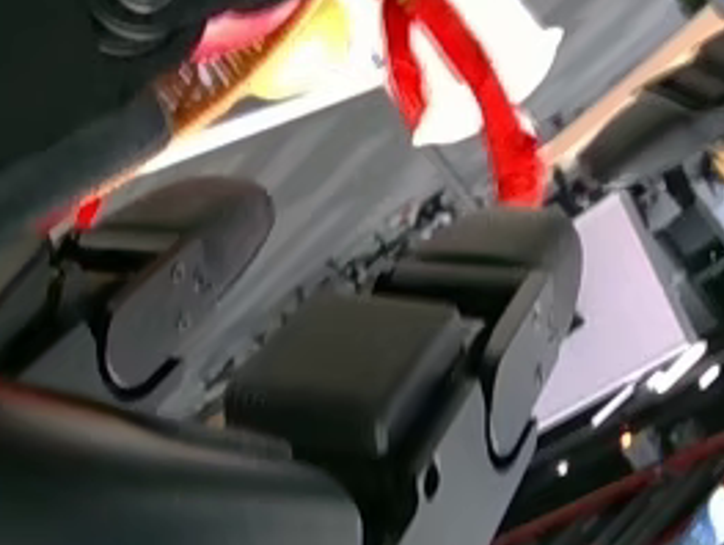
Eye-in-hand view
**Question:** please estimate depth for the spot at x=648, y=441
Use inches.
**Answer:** The spot at x=648, y=441 sits about 236.2 in away.

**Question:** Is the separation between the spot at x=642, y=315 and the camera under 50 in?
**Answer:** no

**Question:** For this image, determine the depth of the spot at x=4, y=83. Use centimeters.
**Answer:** About 7.9 cm.

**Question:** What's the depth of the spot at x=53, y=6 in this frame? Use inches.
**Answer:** About 3.2 in.

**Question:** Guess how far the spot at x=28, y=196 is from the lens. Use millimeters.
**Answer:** Around 82 mm.

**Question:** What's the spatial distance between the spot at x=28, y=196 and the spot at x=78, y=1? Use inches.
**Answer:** Looks like 0.6 in.

